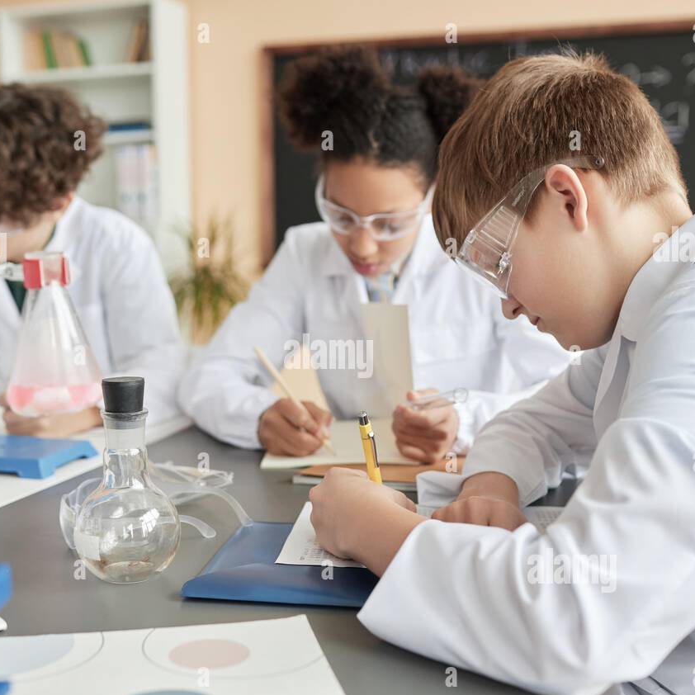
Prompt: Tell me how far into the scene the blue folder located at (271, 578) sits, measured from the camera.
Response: 1.10 m

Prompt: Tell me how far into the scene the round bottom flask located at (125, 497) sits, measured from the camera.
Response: 1.10 m

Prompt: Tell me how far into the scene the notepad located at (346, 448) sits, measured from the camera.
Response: 1.61 m

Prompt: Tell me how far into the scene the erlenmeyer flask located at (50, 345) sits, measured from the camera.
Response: 1.51 m

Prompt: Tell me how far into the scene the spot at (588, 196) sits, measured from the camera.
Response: 1.13 m

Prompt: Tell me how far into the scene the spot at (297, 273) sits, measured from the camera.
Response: 2.08 m

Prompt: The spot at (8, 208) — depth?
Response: 1.95 m

